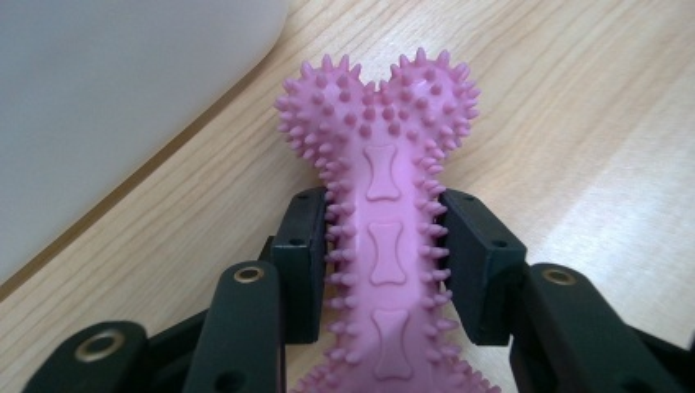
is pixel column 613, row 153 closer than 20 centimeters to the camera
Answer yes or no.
yes
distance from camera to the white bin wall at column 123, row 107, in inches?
Estimated at 3.7 inches.
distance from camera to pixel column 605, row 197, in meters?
Roughly 0.122 meters.
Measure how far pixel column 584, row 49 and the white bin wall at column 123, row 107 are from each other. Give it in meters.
About 0.160 meters apart.
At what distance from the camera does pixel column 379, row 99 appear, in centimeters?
8.9 centimeters or so.
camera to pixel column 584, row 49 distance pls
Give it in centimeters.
Roughly 13.6 centimeters from the viewpoint.
